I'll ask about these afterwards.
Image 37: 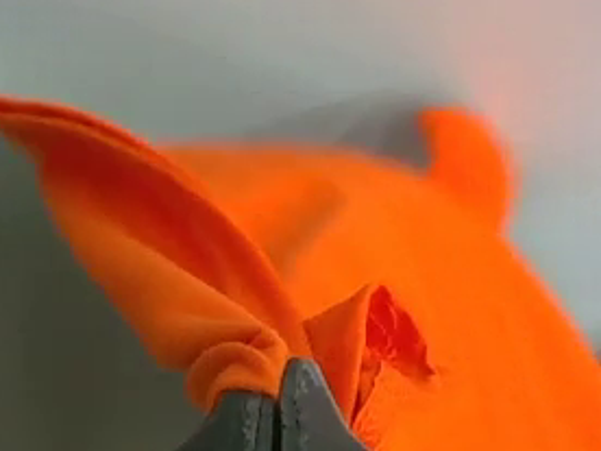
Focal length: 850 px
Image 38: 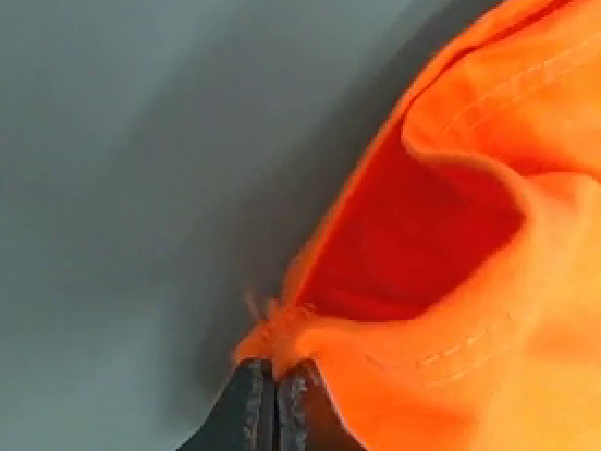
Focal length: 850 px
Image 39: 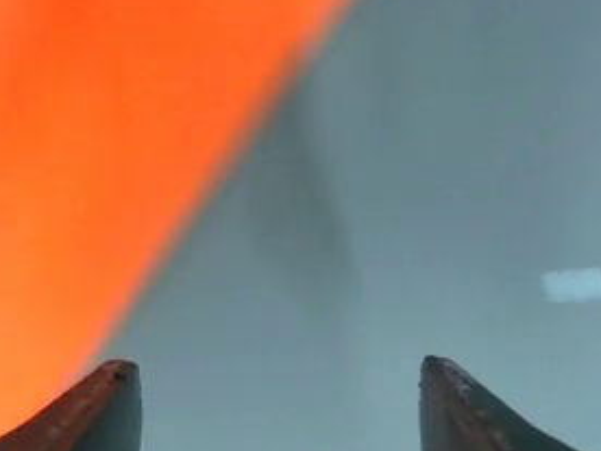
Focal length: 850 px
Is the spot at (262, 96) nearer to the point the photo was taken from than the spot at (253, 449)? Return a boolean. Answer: true
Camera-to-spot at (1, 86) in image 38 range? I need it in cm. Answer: 14.6
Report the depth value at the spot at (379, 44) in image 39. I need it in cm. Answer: 16.3
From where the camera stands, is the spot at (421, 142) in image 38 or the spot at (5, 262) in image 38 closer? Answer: spot at (5, 262) in image 38
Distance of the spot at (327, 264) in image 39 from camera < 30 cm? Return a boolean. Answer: true
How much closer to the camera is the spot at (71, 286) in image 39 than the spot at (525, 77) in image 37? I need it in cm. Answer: 42.2
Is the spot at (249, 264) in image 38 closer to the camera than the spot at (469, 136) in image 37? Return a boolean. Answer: true
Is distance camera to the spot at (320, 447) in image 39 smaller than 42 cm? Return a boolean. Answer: true
